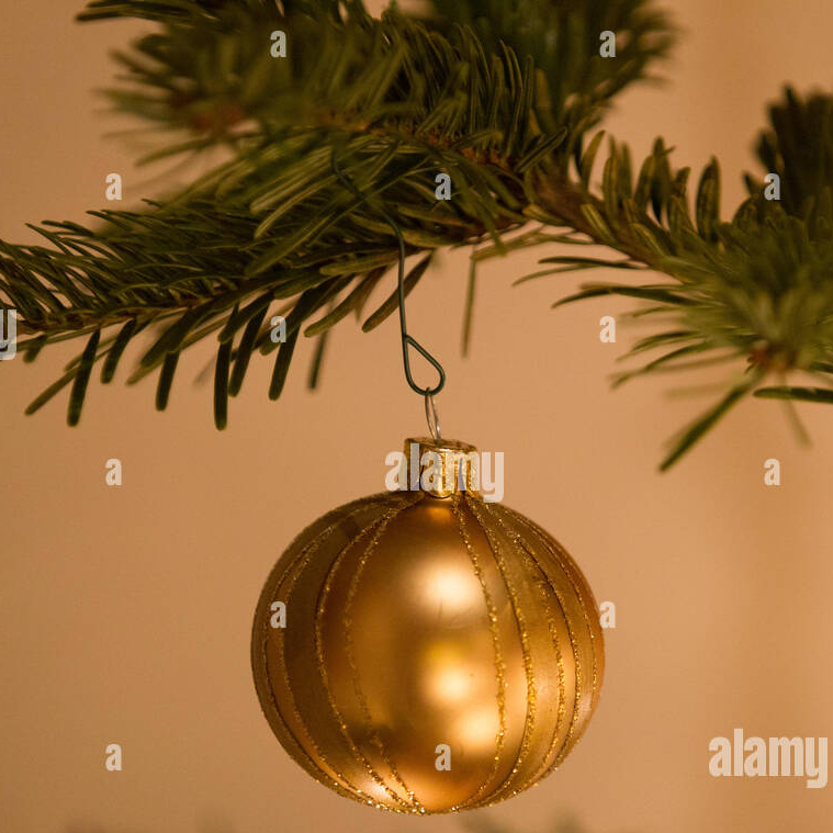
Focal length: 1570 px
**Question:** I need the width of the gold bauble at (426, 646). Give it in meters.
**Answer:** approx. 0.058 meters

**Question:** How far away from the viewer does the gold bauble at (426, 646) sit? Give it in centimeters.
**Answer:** approx. 25.7 centimeters

